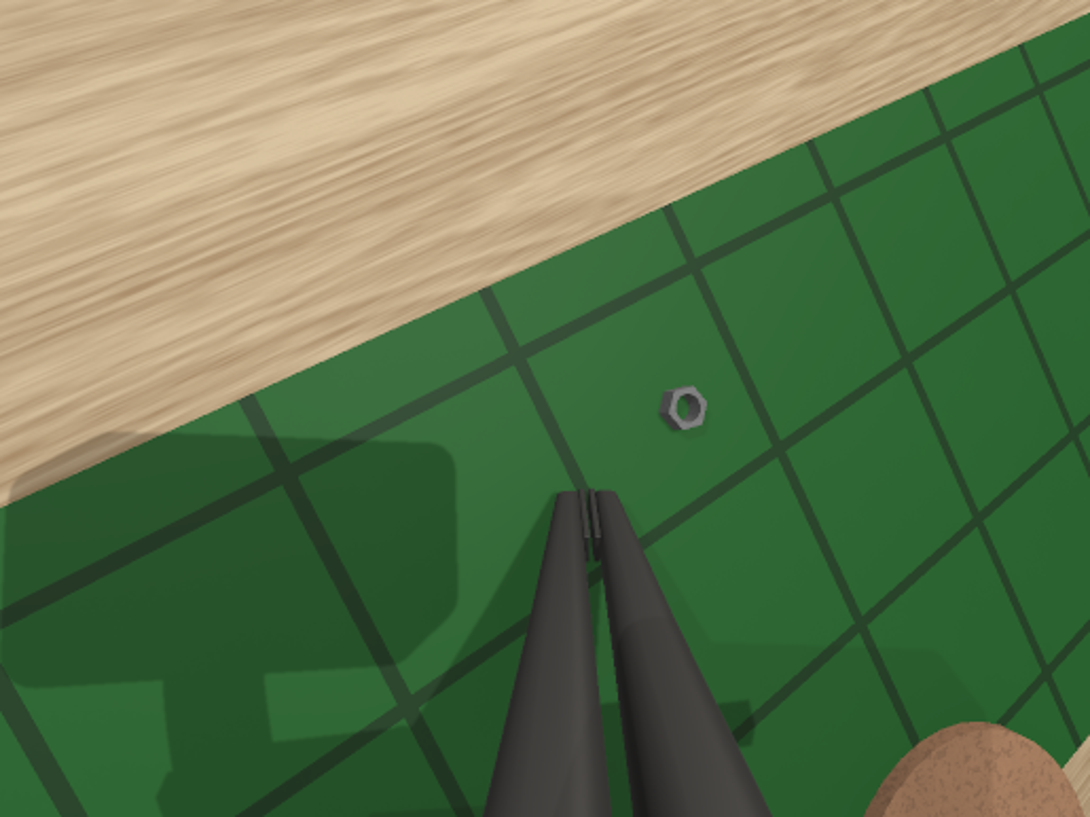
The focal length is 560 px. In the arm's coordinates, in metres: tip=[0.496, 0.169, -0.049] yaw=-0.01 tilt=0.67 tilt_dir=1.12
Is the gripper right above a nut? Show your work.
Nut: pixel (693, 407)
Spot straight below the gripper: (580, 498)
Gap right in the picture ≈ 0.030 m
Gap up in the picture ≈ 0.020 m
Picture right, in the arm's axes = (cos(yaw), sin(yaw)) = (cos(-0.01), sin(-0.01)) = (1.000, -0.010)
Picture up, in the arm's axes = (-sin(yaw), cos(yaw)) = (0.010, 1.000)
Move = gap right × picture right + gap up × picture up = 0.030 × (1.000, -0.010) + 0.020 × (0.010, 1.000) = (0.030, 0.020) m
New position = tip + move = (0.496, 0.169) + (0.030, 0.020) = (0.526, 0.189) m
Distance to move = √(0.030² + 0.020²) = 0.036 m
Lined up (within 0.02 m)? 0.036 ≥ 0.02, so no
